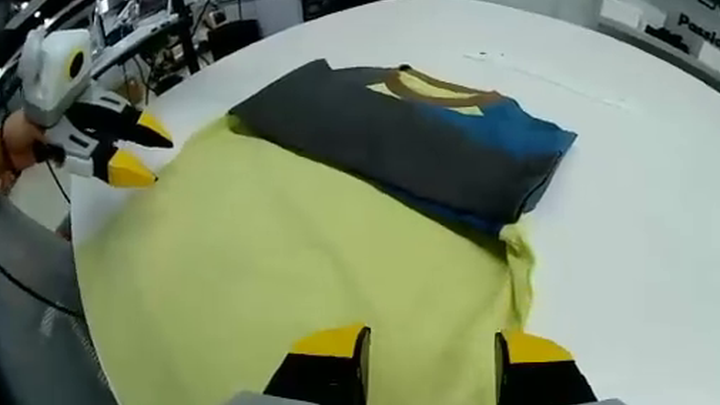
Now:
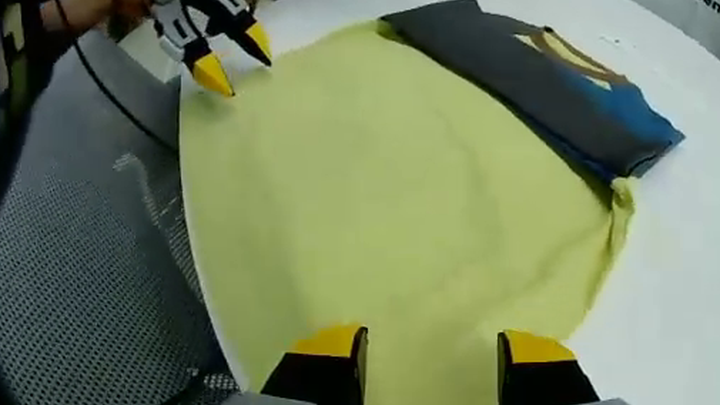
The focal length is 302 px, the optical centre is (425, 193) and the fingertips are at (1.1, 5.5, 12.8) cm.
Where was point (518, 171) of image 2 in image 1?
[389, 258]
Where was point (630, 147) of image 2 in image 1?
[515, 176]
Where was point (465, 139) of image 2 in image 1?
[325, 237]
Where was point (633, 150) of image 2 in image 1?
[519, 179]
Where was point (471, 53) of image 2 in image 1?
[320, 127]
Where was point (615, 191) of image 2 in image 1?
[506, 242]
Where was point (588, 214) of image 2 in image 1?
[481, 279]
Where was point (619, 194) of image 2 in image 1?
[512, 245]
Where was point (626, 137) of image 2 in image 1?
[507, 166]
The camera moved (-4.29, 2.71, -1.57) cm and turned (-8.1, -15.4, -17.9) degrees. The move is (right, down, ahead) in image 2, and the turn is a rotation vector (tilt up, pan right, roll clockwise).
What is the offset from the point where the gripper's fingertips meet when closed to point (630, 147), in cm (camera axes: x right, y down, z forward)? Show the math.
In image 1: (515, 176)
Lens distortion: too large to triangulate
Estimated depth ≈ 19.6 cm
Right of the camera ≈ 16.2 cm
Down from the camera ≈ -3.6 cm
Offset = (right, down, depth) − fingertips = (16.2, -3.6, 19.6) − (1.1, 5.5, 12.8) = (15.1, -9.1, 6.8) cm
Between the fingers? no
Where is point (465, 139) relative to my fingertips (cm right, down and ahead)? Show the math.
In image 1: (325, 237)
Lens distortion: too large to triangulate
Estimated depth ≈ 21.0 cm
Right of the camera = (x − centre x) × depth / focal length = (465 − 425) × 21.0 / 302 = 2.8 cm
Down from the camera = (y − centre y) × depth / focal length = (139 − 193) × 21.0 / 302 = -3.8 cm
Offset = (right, down, depth) − fingertips = (2.8, -3.8, 21.0) − (1.1, 5.5, 12.8) = (1.7, -9.3, 8.2) cm
Between the fingers? no
